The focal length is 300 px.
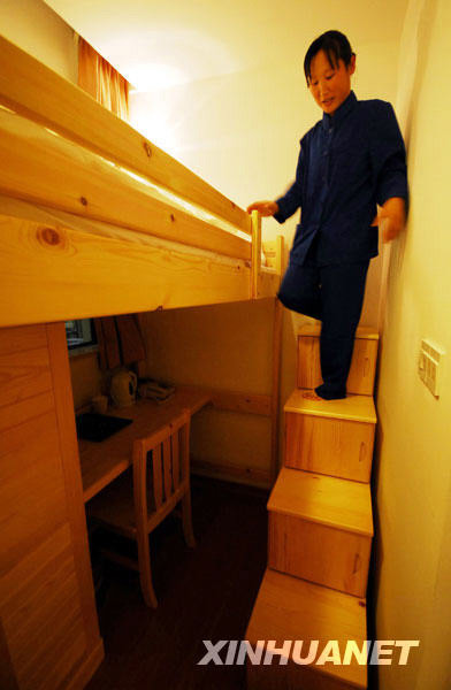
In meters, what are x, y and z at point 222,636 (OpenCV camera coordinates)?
(-0.01, 1.17, 1.20)

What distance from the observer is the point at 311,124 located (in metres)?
1.73

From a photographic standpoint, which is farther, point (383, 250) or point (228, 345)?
point (228, 345)

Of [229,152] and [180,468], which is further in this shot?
[229,152]

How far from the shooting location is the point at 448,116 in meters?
0.63

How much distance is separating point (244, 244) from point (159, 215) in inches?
23.5

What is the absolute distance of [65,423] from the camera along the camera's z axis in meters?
0.96

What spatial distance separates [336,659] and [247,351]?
1.52 m

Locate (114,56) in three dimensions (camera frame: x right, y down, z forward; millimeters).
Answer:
(-631, -1637, 1703)

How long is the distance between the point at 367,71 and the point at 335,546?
224cm

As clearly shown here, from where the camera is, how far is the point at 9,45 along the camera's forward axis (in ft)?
1.26

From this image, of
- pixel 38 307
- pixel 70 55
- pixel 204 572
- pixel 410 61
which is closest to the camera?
pixel 38 307

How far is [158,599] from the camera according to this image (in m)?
1.35

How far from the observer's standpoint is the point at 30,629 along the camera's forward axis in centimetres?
86

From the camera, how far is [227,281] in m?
1.04

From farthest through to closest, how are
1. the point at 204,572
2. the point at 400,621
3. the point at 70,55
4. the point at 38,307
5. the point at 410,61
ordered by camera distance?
the point at 70,55, the point at 204,572, the point at 410,61, the point at 400,621, the point at 38,307

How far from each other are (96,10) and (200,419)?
2.37 meters

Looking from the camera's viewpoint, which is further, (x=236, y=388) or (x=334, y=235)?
(x=236, y=388)

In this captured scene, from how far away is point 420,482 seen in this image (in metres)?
0.67

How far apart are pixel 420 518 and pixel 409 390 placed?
32 centimetres

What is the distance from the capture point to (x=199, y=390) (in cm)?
221

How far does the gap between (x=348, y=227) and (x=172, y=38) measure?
143 centimetres

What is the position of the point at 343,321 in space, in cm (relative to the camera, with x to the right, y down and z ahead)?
(49, -10, 123)
